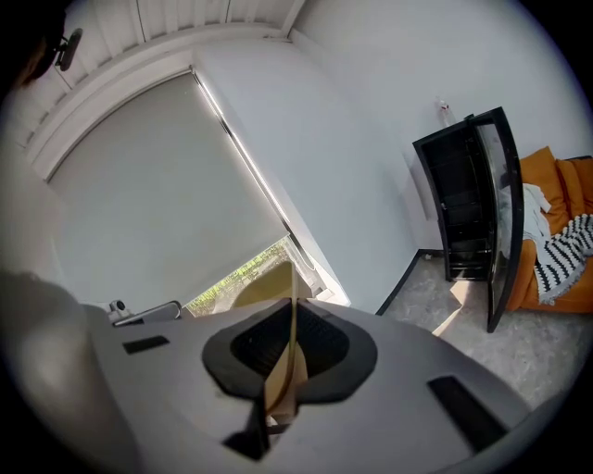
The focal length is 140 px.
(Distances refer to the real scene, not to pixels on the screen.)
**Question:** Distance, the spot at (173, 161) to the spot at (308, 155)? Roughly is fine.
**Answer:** 81 centimeters

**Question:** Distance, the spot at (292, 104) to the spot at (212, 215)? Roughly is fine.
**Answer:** 84 centimeters

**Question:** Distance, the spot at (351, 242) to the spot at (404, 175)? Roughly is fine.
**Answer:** 82 centimeters

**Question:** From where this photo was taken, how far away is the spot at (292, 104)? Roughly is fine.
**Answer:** 69 centimeters

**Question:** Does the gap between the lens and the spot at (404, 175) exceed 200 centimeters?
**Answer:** no

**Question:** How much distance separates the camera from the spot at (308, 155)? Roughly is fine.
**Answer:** 70 centimeters

